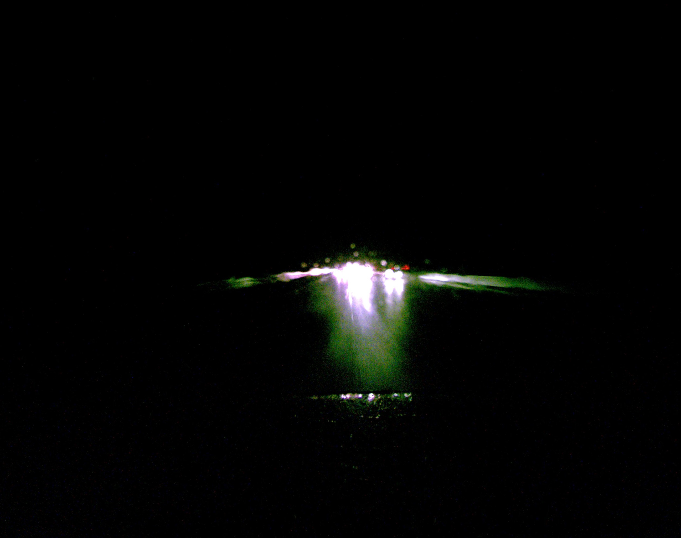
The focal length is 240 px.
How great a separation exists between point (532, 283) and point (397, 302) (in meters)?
6.94

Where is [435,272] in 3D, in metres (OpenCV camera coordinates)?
(10.13, 0.10, 25.76)

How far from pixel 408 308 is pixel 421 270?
75.9 feet

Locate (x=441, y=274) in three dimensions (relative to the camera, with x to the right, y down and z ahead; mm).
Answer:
(9805, 295, 23509)

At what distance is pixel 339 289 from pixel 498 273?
10749 mm

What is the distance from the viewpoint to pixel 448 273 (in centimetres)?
2259

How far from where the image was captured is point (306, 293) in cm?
1648

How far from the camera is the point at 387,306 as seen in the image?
1008cm

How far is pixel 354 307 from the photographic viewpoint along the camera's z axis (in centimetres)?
1008

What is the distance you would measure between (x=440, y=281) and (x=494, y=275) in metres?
8.16

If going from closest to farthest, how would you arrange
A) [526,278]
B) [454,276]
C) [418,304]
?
[418,304] < [526,278] < [454,276]

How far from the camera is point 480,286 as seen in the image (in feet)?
54.3

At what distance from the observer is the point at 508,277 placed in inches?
559

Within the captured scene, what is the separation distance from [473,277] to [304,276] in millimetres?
25523

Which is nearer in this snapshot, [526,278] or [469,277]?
[526,278]

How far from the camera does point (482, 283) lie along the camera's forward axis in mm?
16341

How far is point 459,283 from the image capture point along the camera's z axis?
19.4 metres

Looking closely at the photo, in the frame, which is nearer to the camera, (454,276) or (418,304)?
(418,304)

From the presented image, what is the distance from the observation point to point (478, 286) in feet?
54.2

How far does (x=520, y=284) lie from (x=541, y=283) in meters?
1.32

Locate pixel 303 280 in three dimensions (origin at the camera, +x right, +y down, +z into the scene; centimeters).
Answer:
(-515, 123, 3234)

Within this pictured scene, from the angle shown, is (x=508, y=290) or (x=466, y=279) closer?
(x=508, y=290)

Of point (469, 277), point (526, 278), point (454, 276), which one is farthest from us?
point (454, 276)
